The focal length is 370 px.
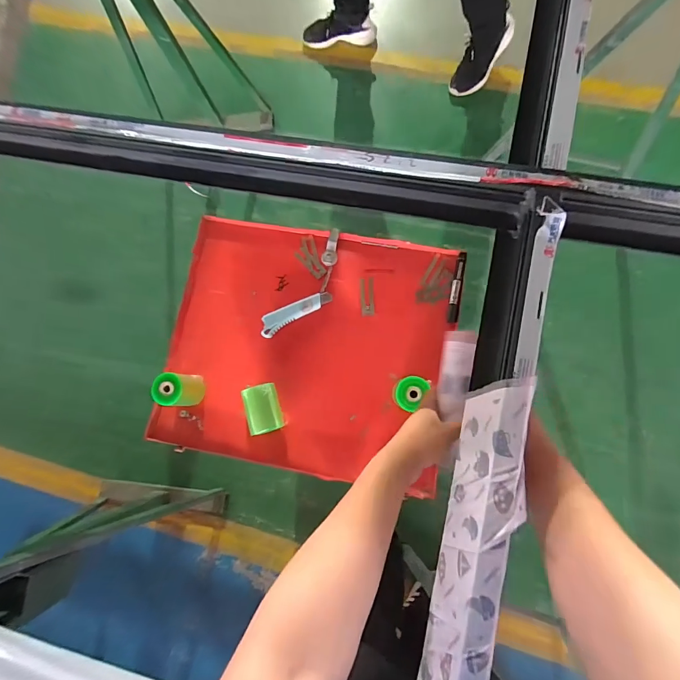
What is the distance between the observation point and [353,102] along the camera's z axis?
5.182ft

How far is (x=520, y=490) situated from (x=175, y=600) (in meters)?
1.42

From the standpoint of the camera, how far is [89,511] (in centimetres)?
127.6

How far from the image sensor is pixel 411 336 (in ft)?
2.35

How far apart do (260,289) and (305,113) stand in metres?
1.22

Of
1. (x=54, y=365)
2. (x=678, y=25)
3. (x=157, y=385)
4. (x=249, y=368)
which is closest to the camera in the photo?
(x=157, y=385)

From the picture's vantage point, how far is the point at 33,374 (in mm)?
1478

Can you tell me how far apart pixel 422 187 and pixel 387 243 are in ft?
1.02

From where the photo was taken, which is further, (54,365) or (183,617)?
(54,365)

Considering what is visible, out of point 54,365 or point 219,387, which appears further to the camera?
point 54,365

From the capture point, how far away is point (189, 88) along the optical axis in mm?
1389

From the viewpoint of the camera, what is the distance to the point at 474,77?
1.49 metres

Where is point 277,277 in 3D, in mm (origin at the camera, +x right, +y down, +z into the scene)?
(-132, -132, 771)

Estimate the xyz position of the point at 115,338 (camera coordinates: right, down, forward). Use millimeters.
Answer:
(-1169, -7, 1905)

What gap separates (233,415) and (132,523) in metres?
0.69

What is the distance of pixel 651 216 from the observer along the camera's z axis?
1.317 ft

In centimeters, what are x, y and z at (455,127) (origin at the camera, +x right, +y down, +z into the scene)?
(46.4, -85.2, 146.6)

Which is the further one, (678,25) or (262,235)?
(678,25)

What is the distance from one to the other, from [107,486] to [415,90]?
2.17 m

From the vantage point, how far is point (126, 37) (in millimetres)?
1156

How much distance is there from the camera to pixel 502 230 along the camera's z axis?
463 mm

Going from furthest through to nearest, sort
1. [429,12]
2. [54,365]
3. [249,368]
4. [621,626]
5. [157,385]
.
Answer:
[54,365], [429,12], [249,368], [157,385], [621,626]

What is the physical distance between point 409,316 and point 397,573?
81.2 cm
